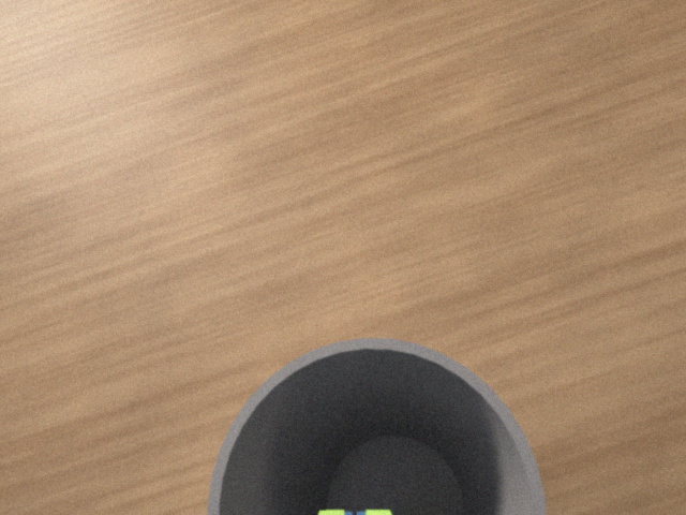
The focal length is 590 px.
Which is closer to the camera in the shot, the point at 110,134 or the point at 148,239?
the point at 148,239

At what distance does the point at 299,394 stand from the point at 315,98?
18.5 centimetres

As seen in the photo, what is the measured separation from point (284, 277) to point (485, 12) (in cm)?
17.8

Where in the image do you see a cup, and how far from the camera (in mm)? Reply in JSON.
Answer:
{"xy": [375, 439], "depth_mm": 234}

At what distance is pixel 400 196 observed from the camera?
0.279 metres

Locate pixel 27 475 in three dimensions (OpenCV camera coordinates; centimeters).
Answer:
(-13.4, 9.3, 25.3)

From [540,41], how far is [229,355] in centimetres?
21.9

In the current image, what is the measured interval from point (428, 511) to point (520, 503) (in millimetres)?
81

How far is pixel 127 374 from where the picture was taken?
0.264 metres

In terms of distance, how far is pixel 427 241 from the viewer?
26.8 cm

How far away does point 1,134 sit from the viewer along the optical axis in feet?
1.084

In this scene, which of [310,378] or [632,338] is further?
[632,338]

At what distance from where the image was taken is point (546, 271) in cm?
25.5

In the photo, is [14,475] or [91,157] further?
[91,157]

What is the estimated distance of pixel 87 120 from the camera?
32.6 centimetres

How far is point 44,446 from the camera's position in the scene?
0.841 ft

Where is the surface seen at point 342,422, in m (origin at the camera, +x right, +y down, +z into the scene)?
(0.000, 0.057, 0.205)

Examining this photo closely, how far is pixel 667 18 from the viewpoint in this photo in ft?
0.975
